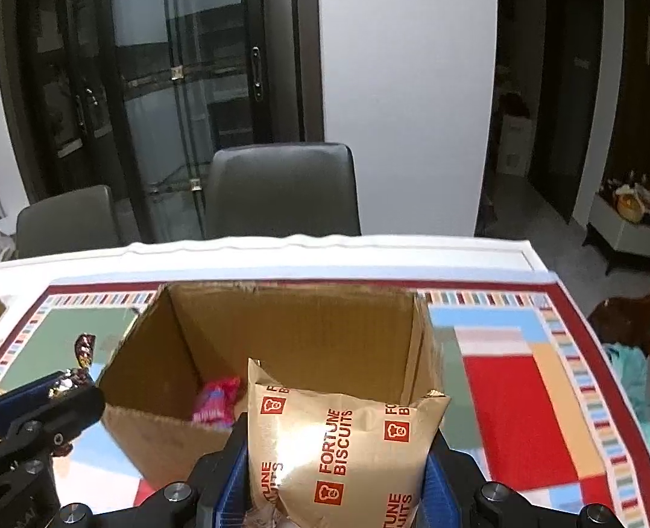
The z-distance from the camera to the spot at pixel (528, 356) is 0.41 m.
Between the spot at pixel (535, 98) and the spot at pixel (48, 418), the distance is 3.69 m.
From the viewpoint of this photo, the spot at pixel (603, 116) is 1.80 m away.
